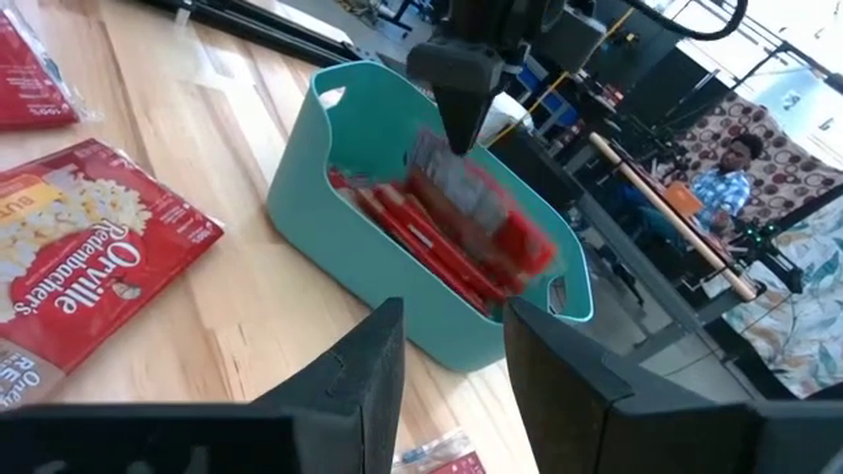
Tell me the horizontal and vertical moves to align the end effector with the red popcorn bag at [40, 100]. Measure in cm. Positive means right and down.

[-25.3, -4.4]

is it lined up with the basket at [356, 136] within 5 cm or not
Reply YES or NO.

NO

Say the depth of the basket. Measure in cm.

43.7

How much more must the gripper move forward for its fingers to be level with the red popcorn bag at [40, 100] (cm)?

18.6

